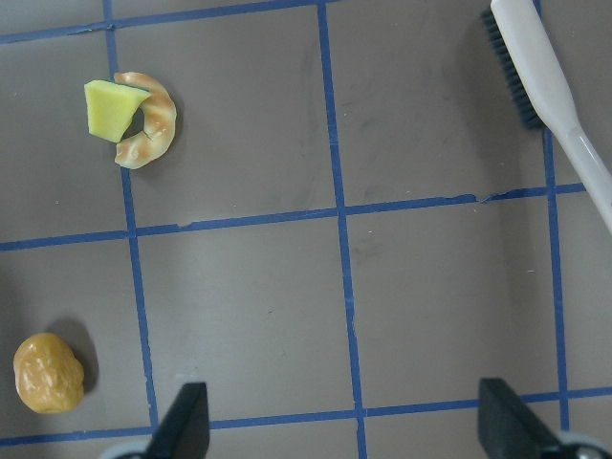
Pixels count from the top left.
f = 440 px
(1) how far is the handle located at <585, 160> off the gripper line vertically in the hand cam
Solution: Should be 10.1cm up.
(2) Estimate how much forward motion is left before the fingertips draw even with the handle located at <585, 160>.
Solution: About 28.8cm, forward only.
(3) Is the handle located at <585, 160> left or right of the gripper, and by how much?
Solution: 26.3cm to the right, more or less.
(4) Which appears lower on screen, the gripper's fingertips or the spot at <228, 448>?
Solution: In the photo, the spot at <228, 448> appears lower than the gripper's fingertips.
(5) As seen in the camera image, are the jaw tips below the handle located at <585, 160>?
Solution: Yes.
